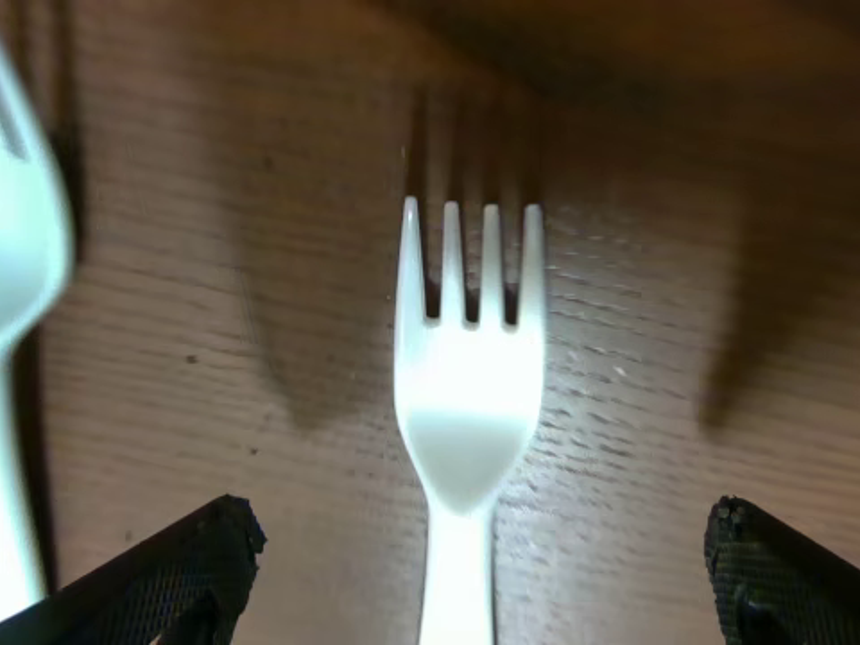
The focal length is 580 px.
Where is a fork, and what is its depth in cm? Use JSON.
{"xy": [466, 364], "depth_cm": 9.5}
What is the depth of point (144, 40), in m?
0.08
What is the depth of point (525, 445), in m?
0.10
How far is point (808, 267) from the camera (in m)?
0.09
